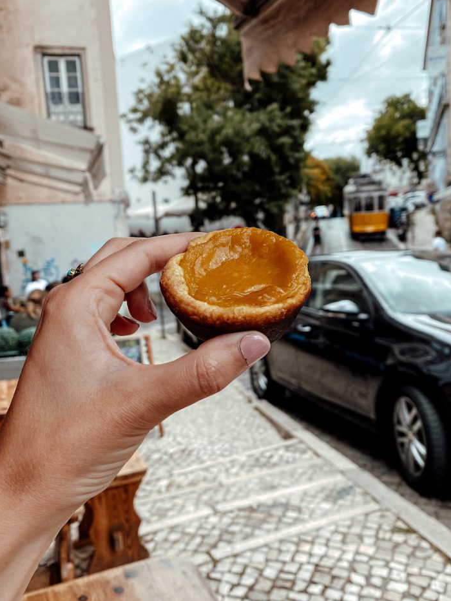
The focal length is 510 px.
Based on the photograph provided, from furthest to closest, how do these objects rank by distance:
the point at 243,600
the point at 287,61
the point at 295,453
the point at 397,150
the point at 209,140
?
the point at 397,150
the point at 209,140
the point at 295,453
the point at 287,61
the point at 243,600

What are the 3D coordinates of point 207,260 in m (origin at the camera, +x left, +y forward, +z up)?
(0.06, 1.62, 0.13)

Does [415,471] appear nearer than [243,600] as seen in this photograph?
No

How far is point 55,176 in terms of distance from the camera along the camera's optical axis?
10.4 m

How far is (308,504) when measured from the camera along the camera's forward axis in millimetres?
3909

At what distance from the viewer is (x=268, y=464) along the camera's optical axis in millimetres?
4845

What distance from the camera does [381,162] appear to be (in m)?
58.8

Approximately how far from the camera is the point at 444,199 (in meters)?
26.1

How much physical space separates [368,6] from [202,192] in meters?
18.6

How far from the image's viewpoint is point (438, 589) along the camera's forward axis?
114 inches

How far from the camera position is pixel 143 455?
5423mm

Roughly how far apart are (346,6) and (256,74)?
3.25 ft

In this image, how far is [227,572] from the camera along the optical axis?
319cm

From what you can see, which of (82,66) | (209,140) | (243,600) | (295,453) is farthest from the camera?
(209,140)

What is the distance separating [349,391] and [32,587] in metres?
3.25

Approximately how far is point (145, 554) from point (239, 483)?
4.30 feet

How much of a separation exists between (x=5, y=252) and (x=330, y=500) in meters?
12.9

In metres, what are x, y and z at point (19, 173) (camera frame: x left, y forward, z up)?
(5.74, 14.12, 3.53)

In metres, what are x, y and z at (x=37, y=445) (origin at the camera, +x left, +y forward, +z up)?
(0.39, 1.05, -0.30)

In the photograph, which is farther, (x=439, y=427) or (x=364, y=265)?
(x=364, y=265)

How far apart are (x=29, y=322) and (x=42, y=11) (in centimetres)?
1063

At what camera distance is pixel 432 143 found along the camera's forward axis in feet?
97.9

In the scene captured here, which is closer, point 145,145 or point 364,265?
point 364,265
